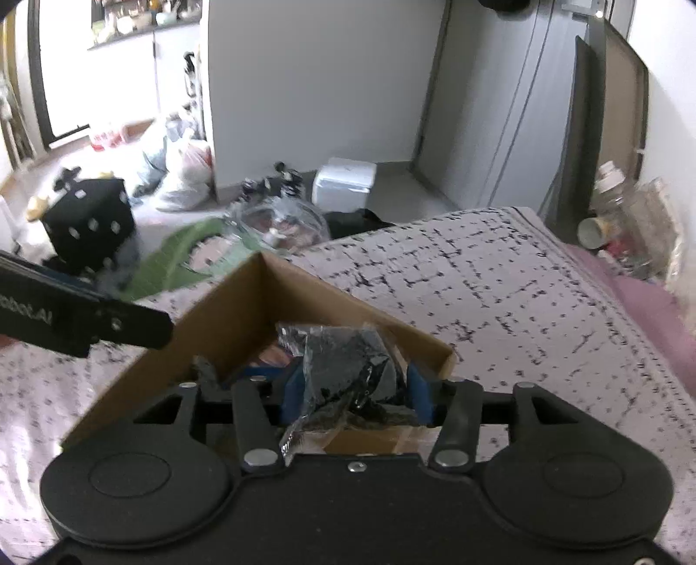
Which of point (375, 234) and point (362, 89) is the camera farther from? Point (362, 89) is farther.
What is the depth value of point (580, 384)? Roughly is fine. 270 millimeters.
Which has the larger distance to the camera, point (379, 116) or point (370, 53)? Point (379, 116) is farther.
Estimate how far from the lens point (472, 247) is. Roughly is fine. The depth is 394 millimeters.
What's the depth of point (436, 197) in this frame? Roughly is fine. 1412 millimeters, roughly.
